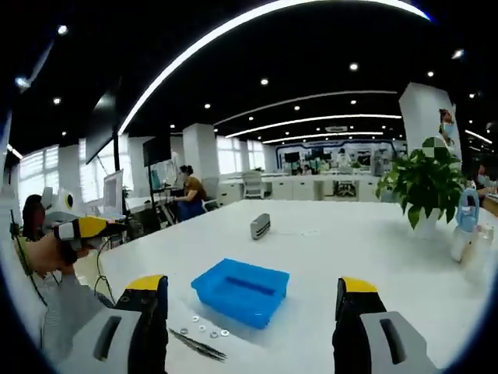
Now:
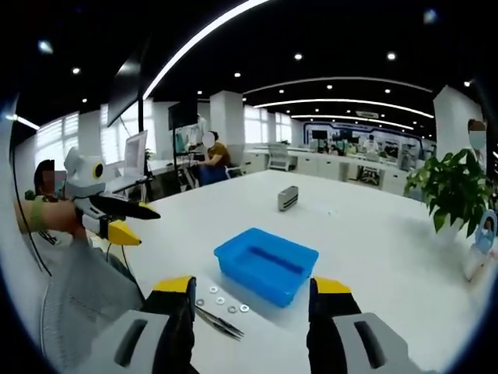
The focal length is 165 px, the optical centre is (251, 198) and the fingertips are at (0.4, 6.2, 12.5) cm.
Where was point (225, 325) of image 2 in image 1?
[208, 349]
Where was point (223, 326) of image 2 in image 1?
[207, 350]
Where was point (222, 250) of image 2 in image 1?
[199, 282]
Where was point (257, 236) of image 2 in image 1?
[230, 266]
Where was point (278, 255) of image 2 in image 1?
[251, 282]
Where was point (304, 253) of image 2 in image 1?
[276, 276]
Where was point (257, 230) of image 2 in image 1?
[230, 260]
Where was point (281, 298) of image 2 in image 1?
[258, 320]
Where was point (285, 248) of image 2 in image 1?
[258, 274]
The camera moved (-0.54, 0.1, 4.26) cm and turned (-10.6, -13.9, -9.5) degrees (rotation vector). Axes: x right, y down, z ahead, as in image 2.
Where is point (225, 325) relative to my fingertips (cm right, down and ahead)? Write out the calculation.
Same point in image 1: (208, 349)
Lens distortion: too large to triangulate
Depth ~ 19.2 cm
Right of the camera ~ -3.8 cm
Down from the camera ~ 19.1 cm
Offset = (right, down, depth) - fingertips = (-3.8, 19.1, 19.2) - (0.4, 6.2, 12.5) = (-4.2, 12.9, 6.7) cm
Between the fingers? no
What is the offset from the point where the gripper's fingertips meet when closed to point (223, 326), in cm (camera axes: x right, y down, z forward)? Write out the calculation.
Same point in image 1: (207, 350)
Lens distortion: too large to triangulate
Depth ~ 19.1 cm
Right of the camera ~ -4.2 cm
Down from the camera ~ 19.2 cm
Offset = (right, down, depth) - fingertips = (-4.2, 19.2, 19.1) - (0.4, 6.2, 12.5) = (-4.6, 13.0, 6.6) cm
Between the fingers? no
